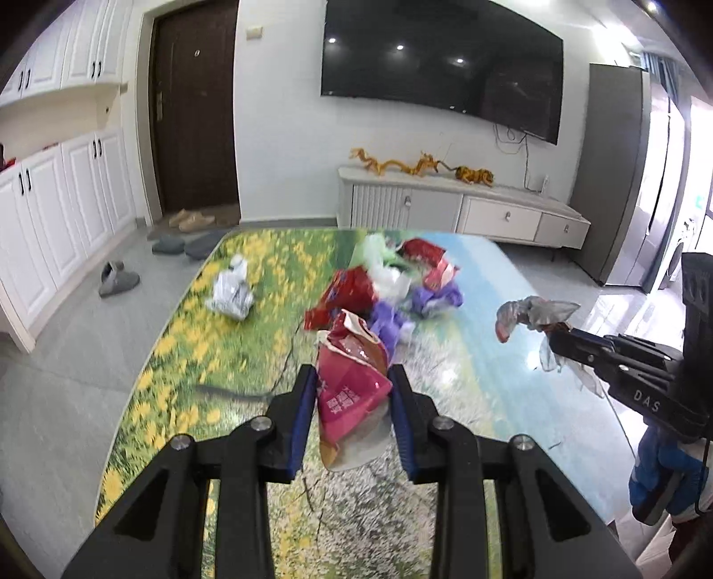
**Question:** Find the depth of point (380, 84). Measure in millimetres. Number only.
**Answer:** 1079

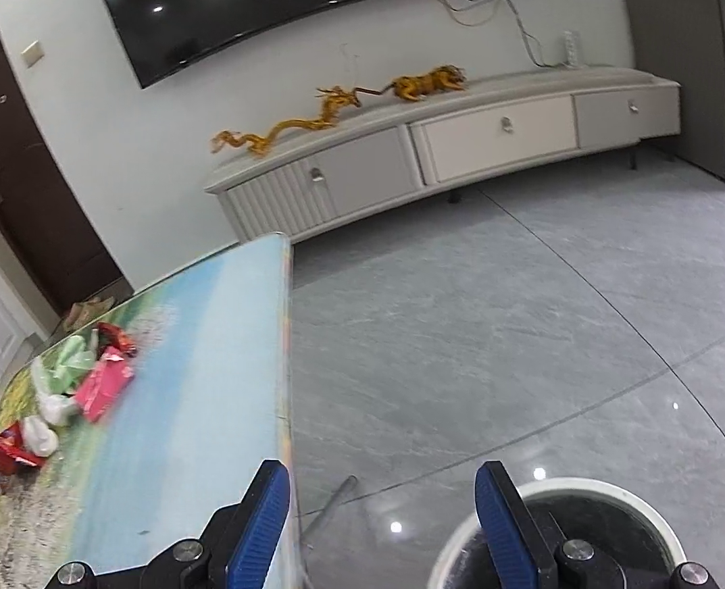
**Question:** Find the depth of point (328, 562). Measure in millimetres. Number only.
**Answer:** 593

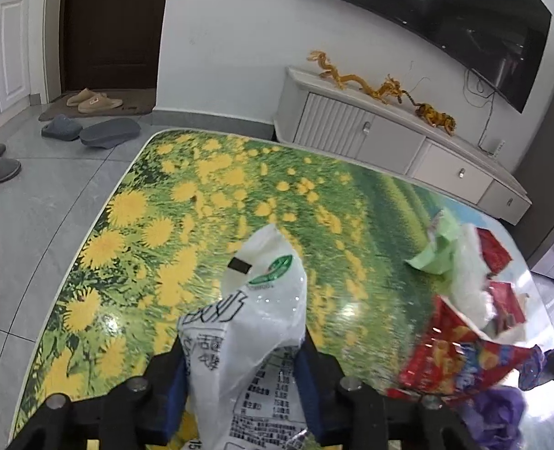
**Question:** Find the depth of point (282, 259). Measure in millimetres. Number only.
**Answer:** 112

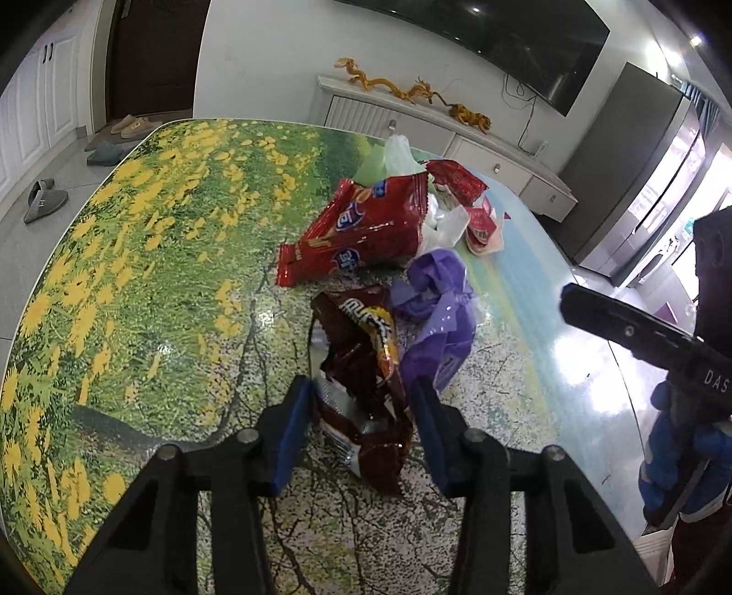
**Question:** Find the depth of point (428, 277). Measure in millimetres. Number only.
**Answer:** 148

